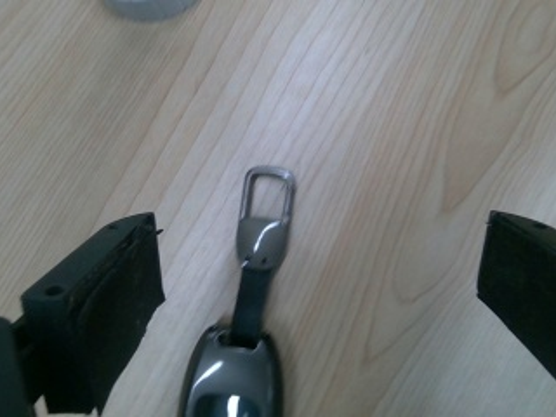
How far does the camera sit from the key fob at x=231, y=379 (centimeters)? Somewhere near 14 centimeters.
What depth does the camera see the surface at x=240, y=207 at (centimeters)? Estimated at 16 centimeters.
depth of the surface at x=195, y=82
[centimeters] Around 17 centimeters.
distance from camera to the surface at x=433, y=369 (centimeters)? Maybe 15 centimeters.
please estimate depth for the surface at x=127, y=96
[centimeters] The camera is 17 centimeters from the surface at x=127, y=96.
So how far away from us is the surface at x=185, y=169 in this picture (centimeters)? 16 centimeters, roughly.
